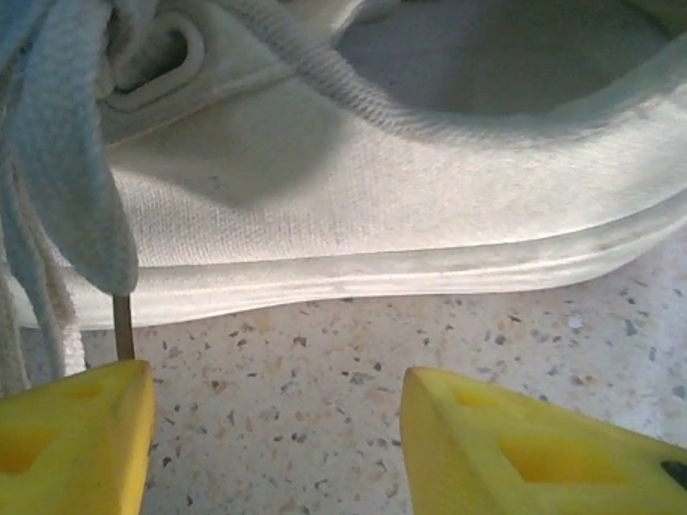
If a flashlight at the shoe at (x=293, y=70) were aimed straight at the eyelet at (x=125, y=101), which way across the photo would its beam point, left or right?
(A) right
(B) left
B
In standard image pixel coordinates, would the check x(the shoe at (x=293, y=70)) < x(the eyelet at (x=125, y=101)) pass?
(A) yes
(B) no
B
